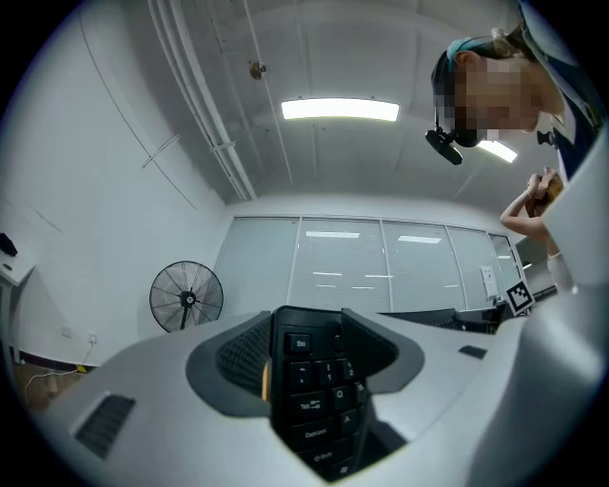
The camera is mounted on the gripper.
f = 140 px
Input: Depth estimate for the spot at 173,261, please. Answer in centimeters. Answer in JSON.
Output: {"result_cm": 94.7}
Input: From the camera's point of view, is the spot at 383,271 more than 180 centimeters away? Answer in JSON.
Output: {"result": false}
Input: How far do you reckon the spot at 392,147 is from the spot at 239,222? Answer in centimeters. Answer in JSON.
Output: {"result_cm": 218.5}
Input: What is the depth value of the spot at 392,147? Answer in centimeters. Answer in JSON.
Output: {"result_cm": 153.6}
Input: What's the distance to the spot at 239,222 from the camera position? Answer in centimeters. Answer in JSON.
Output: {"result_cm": 157.9}
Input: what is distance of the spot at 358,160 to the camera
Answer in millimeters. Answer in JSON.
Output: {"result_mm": 1765}
